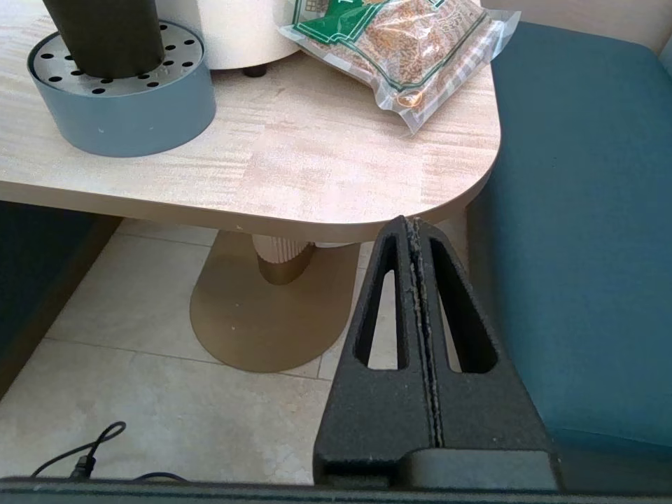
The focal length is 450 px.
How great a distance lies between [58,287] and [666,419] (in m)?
1.072

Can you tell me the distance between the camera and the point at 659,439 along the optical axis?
1.542 feet

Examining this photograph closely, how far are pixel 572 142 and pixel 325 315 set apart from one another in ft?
1.963

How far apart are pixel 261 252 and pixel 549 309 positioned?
24.76 inches

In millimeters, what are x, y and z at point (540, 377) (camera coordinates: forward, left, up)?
(518, -242, -149)

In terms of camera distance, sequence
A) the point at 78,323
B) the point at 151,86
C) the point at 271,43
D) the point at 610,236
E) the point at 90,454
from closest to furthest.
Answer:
the point at 151,86 → the point at 271,43 → the point at 610,236 → the point at 90,454 → the point at 78,323

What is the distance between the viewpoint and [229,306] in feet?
3.324

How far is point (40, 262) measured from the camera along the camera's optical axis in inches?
35.74

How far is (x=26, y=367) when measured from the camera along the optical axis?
0.936 meters

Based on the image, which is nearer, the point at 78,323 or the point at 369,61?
the point at 369,61

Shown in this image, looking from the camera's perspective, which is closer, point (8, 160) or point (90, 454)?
point (8, 160)

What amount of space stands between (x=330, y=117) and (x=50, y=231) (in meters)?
0.788

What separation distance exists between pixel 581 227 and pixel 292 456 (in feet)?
2.045

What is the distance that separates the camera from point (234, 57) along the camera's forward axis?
0.384 meters

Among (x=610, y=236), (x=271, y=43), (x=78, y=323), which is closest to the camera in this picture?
(x=271, y=43)

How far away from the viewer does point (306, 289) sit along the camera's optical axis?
40.65 inches

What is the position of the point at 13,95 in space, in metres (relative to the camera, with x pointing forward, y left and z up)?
(0.396, 0.269, 0.131)

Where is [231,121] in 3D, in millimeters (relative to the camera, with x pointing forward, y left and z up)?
(366, 83, 104)

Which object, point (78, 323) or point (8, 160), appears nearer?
point (8, 160)

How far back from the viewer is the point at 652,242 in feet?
2.092

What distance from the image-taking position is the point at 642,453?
19.05 inches

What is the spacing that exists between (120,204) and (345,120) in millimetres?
179

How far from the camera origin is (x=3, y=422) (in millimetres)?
869
